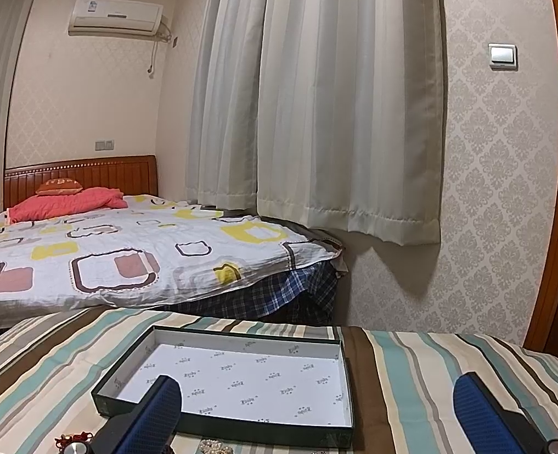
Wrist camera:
Between the surface at (170, 99) and the surface at (407, 303), the nearer to the camera turns out to be the surface at (407, 303).
The surface at (137, 109) sits 2.71 m from the camera.
For the surface at (410, 108) versus the surface at (546, 151), closer to the camera is the surface at (546, 151).
The surface at (546, 151) and the surface at (410, 108) are 0.40 m apart.
